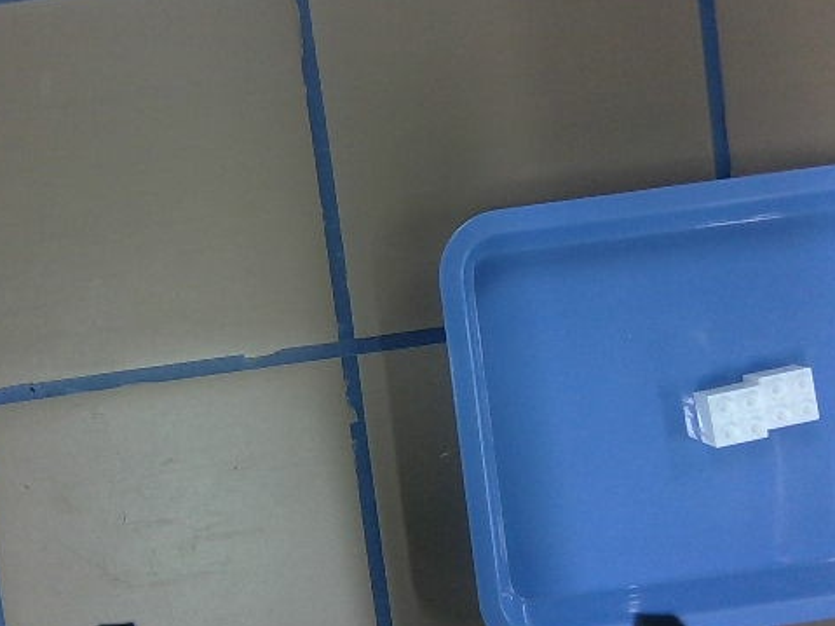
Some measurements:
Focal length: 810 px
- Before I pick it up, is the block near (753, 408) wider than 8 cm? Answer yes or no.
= no
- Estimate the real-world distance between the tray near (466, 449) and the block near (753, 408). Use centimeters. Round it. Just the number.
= 17
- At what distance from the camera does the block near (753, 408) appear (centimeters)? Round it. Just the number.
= 48
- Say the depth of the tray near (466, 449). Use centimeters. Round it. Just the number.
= 47
